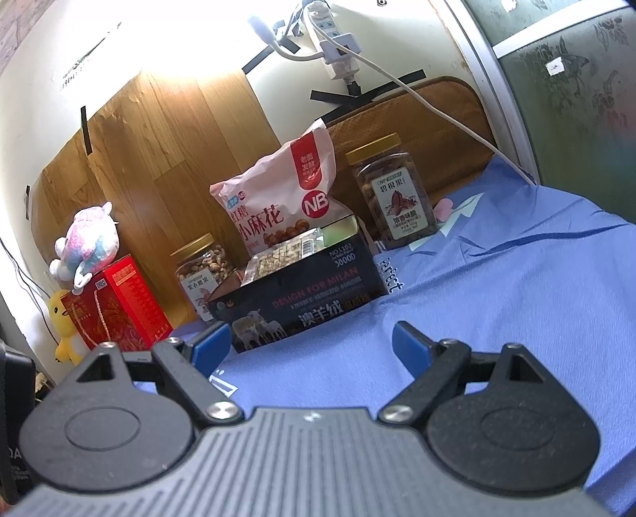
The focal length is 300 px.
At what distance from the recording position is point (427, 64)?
44.9cm

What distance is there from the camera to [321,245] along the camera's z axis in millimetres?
345

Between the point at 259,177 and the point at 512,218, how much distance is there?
1.263 feet

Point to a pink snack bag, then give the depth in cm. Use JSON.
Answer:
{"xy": [278, 199], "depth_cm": 46.7}

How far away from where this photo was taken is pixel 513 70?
33.2 centimetres

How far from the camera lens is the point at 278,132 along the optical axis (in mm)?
507

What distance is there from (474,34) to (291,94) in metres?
0.37

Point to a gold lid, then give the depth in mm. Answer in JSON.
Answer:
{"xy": [192, 247], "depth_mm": 488}

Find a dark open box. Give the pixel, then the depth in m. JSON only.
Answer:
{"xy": [302, 302], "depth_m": 0.322}

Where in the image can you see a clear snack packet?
(278, 257)

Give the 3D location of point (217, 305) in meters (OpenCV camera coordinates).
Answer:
(-0.111, 0.062, 0.334)

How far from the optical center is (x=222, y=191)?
513 mm

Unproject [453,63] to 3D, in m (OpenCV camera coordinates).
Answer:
(0.281, -0.375, 0.443)

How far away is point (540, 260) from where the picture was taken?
0.22 meters

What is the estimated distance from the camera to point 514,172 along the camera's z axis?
0.40m

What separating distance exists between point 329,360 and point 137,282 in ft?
1.57

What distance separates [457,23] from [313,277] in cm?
53.8

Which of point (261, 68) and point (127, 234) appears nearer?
point (261, 68)

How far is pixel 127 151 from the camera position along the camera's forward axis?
51.4 centimetres

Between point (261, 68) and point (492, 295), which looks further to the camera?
point (261, 68)

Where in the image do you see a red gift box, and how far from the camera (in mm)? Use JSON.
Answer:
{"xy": [115, 306], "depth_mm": 482}

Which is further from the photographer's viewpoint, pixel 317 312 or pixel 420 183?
pixel 420 183
